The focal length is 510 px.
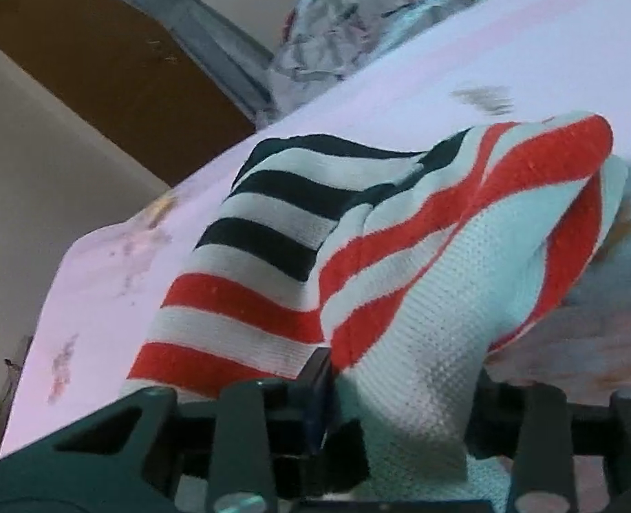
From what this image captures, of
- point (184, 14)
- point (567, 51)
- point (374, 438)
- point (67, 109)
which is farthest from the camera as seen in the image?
point (67, 109)

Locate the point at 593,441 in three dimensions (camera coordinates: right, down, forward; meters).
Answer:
(0.050, 0.035, 0.079)

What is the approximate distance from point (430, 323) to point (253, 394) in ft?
0.130

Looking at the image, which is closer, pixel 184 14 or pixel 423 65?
pixel 423 65

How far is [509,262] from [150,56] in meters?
2.327

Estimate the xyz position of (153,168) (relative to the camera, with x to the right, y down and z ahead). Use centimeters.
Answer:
(-91.8, -47.9, 273.9)

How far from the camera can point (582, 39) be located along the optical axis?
0.931 feet

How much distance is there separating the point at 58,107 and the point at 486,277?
291.7 centimetres

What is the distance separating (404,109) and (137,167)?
2.628 meters

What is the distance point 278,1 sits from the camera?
1.812m

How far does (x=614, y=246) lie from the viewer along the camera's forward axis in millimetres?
204

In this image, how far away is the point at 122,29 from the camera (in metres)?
2.005

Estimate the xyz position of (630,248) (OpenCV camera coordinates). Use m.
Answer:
(0.139, -0.003, 0.197)

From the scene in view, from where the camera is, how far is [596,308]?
19.7 centimetres

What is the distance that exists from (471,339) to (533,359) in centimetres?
12.8

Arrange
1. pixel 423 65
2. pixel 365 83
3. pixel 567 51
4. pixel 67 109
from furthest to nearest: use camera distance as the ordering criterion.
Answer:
1. pixel 67 109
2. pixel 365 83
3. pixel 423 65
4. pixel 567 51

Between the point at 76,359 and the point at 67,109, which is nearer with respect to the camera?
the point at 76,359

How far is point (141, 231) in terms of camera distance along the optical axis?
2.505ft

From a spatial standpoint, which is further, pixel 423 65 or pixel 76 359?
pixel 76 359

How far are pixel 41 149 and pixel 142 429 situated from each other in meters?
2.829

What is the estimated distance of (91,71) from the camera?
2248mm

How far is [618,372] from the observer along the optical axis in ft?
0.575

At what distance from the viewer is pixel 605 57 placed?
26.0cm
